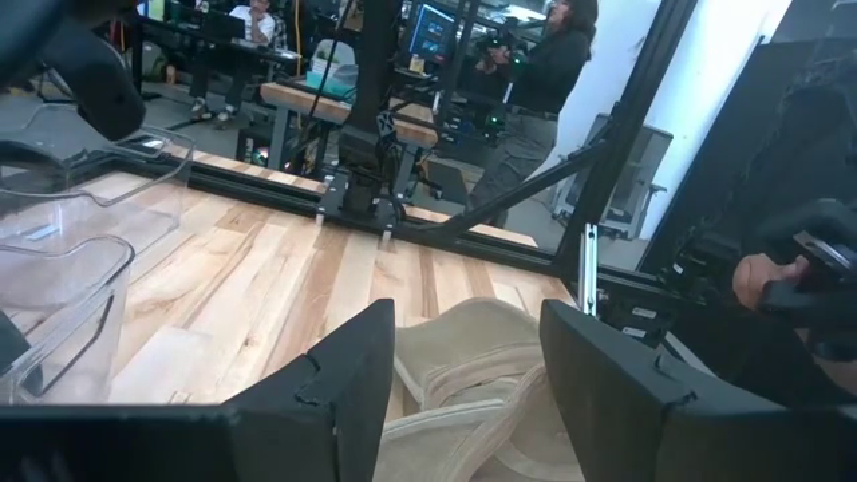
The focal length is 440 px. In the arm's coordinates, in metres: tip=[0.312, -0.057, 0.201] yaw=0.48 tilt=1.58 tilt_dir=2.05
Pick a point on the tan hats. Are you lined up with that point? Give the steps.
Tan hats: pixel (468, 334)
Going straight down, the gripper lands: below the picture
Error right in the picture ~ 0.072 m
Error up in the picture ~ 0.307 m
Picture right, in the arm's axes = (cos(yaw), sin(yaw)) = (cos(0.48), sin(0.48)) = (0.887, 0.462)
Picture up, in the arm's axes = (-sin(yaw), cos(yaw)) = (-0.462, 0.887)
Move = error right * picture right + error up * picture up = 0.072 * (0.887, 0.462) + 0.307 * (-0.462, 0.887) = (-0.078, 0.306) m
Goal = tip + move = (0.312, -0.057) + (-0.078, 0.306) = (0.234, 0.249) m
Length of the move = sqrt((-0.078)**2 + 0.306**2) = 0.316 m
Lined up (within 0.02 m)? 0.316 >= 0.02, so no
